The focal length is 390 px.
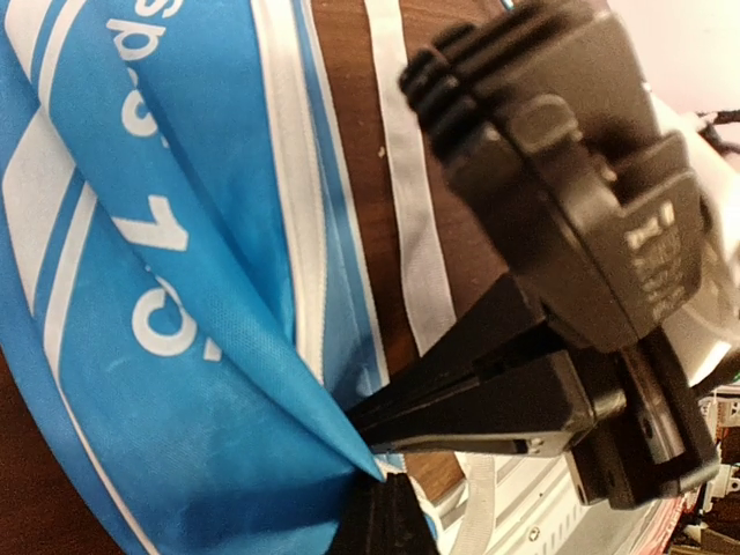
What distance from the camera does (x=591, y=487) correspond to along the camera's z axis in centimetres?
10.3

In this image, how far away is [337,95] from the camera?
0.141 m

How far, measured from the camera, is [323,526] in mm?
96

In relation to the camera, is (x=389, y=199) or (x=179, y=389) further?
(x=389, y=199)

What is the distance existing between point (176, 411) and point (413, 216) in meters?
0.117

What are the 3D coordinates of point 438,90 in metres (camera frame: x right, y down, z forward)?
(0.006, -0.020, 0.035)

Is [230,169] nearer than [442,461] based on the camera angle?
Yes

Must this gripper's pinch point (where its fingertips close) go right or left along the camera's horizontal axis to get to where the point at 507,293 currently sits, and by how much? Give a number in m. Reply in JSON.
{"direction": "right", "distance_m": 0.034}

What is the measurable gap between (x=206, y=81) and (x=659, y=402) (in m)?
0.140

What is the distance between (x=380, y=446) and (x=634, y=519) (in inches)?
17.32

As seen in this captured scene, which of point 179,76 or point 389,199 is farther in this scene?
point 389,199

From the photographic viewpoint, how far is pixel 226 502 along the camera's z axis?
83mm

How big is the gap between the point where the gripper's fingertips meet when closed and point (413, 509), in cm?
2.3

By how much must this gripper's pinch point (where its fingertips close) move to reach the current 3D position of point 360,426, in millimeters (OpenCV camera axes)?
(-7, -10, 23)

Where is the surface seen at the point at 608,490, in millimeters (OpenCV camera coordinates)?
(72, 63, 96)

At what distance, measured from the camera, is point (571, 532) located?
0.239m

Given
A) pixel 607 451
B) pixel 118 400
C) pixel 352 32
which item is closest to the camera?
pixel 118 400

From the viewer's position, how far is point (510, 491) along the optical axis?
0.193m

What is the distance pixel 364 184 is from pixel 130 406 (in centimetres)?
11.1

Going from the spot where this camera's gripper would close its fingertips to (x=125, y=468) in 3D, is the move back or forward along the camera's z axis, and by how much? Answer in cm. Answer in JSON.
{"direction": "back", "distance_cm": 2.2}

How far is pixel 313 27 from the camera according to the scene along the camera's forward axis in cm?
13.1

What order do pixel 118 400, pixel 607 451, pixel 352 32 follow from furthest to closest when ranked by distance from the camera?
pixel 352 32 > pixel 607 451 > pixel 118 400

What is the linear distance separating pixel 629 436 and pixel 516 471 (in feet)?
0.428

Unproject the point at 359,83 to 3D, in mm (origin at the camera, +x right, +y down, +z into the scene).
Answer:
(-9, -86, 148)

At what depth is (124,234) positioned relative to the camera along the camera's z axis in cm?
6.9

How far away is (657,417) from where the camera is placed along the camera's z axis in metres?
0.074

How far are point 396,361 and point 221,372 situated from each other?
79 millimetres
